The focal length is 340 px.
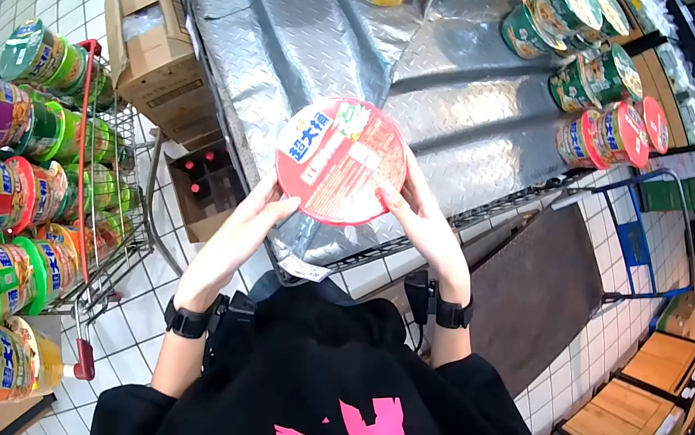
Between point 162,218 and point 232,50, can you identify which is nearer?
point 232,50

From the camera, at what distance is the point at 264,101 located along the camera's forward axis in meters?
0.594

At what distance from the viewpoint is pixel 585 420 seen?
61.16 inches

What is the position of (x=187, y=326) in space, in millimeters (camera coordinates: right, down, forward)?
(-161, 108, 302)

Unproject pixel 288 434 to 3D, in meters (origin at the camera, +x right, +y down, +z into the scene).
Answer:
(-0.045, 0.176, 0.232)

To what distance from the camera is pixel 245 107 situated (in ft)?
1.935

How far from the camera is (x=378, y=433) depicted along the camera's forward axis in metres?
0.231

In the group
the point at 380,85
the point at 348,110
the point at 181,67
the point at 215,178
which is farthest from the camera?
the point at 215,178

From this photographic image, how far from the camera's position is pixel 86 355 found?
16.61 inches

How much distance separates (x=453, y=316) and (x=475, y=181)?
1.301ft

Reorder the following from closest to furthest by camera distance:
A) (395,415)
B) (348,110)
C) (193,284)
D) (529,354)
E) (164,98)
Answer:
(395,415), (193,284), (348,110), (164,98), (529,354)

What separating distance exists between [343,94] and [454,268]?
0.375 metres

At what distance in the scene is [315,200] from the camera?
370 mm

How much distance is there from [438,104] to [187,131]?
2.891 ft

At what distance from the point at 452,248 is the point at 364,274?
1.199 meters

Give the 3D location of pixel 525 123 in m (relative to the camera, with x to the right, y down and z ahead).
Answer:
(0.423, -0.230, 0.702)

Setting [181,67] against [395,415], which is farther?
[181,67]

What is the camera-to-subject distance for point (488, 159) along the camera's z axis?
689 millimetres

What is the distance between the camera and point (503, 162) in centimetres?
69.4

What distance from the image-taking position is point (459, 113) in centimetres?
62.7

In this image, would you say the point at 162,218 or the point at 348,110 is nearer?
the point at 348,110

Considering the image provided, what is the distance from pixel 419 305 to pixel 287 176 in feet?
0.748

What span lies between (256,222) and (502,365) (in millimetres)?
1579
